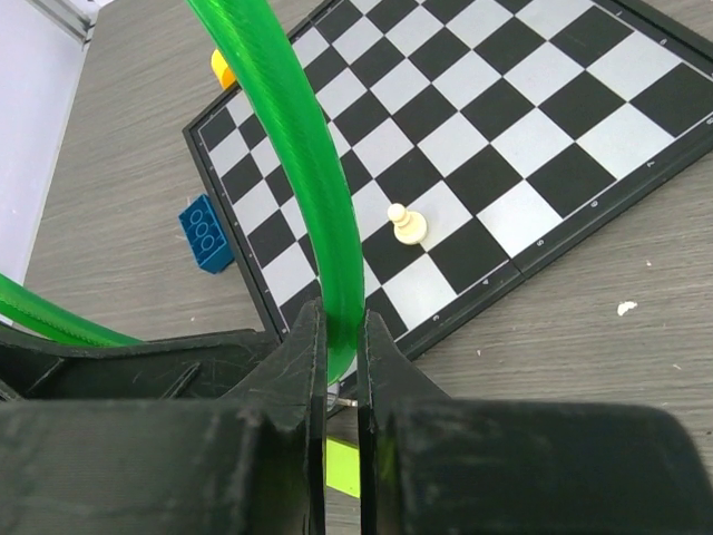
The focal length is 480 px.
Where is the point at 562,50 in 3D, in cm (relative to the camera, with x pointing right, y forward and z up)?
(13.0, 30.4, 13.7)

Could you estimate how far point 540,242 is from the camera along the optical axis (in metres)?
0.27

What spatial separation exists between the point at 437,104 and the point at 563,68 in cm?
8.2

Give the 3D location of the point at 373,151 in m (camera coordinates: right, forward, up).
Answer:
(0.012, 0.345, 0.083)

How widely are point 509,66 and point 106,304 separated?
15.91 inches

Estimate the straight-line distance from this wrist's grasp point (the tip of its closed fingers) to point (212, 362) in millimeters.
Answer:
78

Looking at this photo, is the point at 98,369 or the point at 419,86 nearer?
the point at 98,369

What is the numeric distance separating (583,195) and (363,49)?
0.21 m

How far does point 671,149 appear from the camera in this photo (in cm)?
25.5

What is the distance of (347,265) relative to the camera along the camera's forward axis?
120 mm

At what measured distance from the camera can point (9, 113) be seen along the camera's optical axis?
24.84 inches

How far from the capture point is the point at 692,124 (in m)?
0.26

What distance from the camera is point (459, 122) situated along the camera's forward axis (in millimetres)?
321

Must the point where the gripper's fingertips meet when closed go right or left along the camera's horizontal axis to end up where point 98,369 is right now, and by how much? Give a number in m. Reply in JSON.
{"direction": "left", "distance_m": 0.092}

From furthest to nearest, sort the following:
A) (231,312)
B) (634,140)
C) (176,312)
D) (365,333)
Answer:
1. (176,312)
2. (231,312)
3. (634,140)
4. (365,333)

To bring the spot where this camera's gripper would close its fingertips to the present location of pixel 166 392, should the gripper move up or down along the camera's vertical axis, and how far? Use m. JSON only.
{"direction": "down", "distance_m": 0.032}

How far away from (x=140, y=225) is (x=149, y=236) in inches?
0.91

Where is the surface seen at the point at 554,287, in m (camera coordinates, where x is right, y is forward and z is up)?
(0.115, 0.279, -0.011)

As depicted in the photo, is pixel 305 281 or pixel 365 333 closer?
pixel 365 333

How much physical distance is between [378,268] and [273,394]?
23.1 centimetres

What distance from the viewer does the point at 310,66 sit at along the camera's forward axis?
406 millimetres

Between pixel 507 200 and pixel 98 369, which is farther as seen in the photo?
pixel 507 200

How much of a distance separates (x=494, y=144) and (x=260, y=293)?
190mm

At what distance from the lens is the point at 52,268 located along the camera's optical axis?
52.0 centimetres

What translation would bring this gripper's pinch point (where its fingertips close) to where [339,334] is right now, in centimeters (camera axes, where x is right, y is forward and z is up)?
(-0.1, -1.8, -0.1)

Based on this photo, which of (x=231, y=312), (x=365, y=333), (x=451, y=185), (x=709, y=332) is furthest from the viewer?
(x=231, y=312)

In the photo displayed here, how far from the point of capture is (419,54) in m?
0.36
